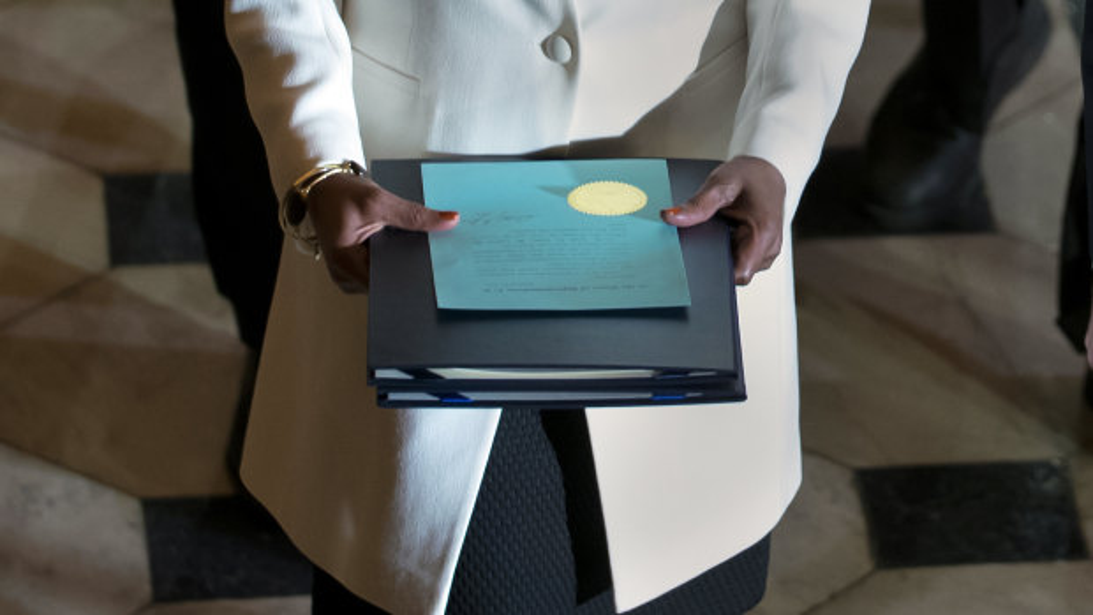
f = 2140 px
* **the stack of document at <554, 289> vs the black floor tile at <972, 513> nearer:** stack of document
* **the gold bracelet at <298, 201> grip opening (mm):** 63
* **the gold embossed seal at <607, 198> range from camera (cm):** 183
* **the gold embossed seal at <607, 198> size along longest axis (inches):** 3
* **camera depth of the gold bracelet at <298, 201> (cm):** 188
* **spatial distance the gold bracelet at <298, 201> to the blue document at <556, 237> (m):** 0.24
